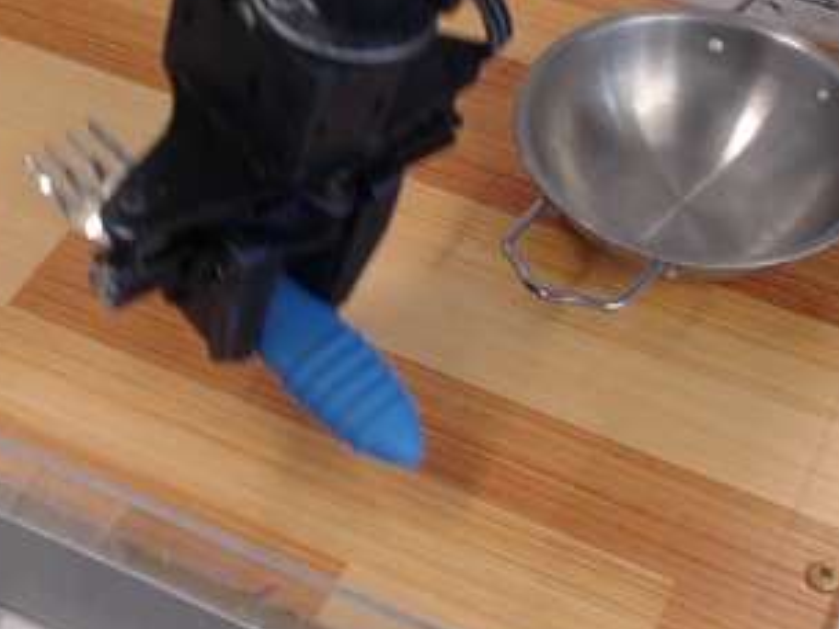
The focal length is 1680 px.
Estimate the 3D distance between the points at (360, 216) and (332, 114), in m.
0.050
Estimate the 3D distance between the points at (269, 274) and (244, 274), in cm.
1.0
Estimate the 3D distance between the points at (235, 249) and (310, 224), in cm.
4.9
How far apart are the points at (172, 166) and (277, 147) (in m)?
0.022
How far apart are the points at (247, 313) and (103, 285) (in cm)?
3.7
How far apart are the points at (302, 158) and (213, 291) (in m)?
0.041
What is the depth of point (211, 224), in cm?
36.1
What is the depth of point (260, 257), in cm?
36.4
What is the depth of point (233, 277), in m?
0.364
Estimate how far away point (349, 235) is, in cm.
39.6
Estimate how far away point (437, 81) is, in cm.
38.6
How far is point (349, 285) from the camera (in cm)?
41.2
